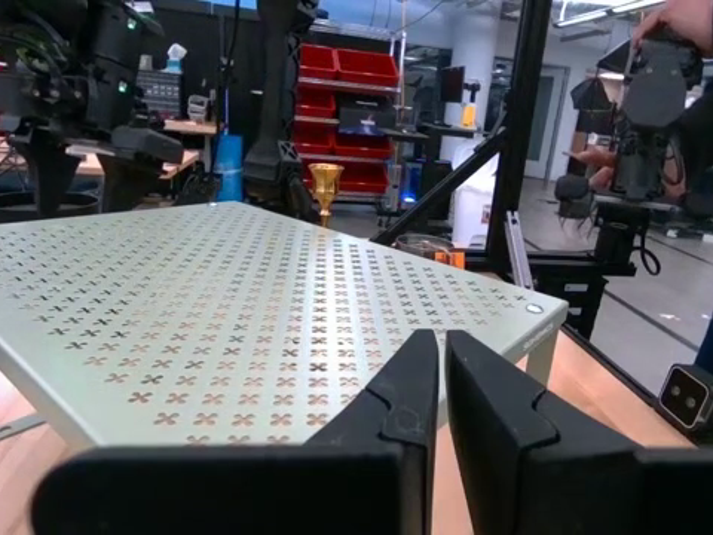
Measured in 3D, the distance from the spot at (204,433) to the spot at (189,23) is 5.36 m.
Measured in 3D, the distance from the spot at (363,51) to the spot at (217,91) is 1.41 m.
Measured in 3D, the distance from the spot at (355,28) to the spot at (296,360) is 5.02 m.
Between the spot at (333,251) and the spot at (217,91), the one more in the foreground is the spot at (333,251).
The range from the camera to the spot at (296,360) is 0.19 m.
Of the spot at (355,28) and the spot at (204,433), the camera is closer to the spot at (204,433).
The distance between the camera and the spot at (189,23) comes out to 4.70 m.
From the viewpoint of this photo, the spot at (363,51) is 4.63 m away.
